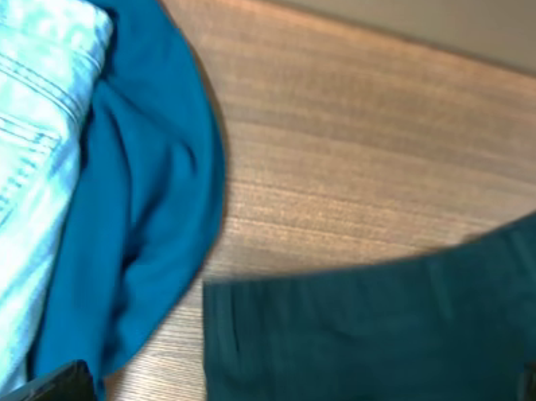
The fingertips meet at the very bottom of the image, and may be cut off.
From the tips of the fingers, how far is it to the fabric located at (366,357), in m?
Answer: 0.238 metres.
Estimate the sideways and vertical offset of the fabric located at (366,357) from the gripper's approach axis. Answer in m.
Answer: Aligning the claw with the fabric located at (366,357) in the gripper frame takes 0.043 metres right and 0.154 metres down.
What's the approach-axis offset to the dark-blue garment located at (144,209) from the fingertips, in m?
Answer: Something like 0.195 metres.
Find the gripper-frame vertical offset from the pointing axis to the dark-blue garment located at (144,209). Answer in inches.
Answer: The up/down move of the end effector in its own frame that lines it up with the dark-blue garment located at (144,209) is 1.7 inches down.
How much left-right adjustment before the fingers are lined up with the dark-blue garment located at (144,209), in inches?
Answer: Roughly 4.3 inches left for the dark-blue garment located at (144,209).
